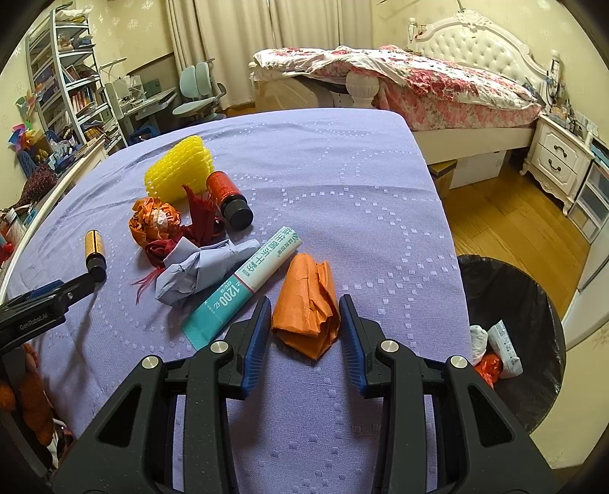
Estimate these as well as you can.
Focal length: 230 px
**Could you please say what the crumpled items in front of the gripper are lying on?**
A table with a light purple cloth.

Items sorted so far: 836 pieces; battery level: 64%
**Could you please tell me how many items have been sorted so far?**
836 pieces.

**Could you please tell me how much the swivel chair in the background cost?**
Sorry, I can't tell its price.

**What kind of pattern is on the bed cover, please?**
A red and white floral pattern.

**What's the distance from my viewpoint to the teal-and-white packet at <247, 281> (inches)? Answer in JSON.**
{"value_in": 5.1}

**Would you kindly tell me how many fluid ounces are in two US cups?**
Two US cups contain 16 US fluid ounces.

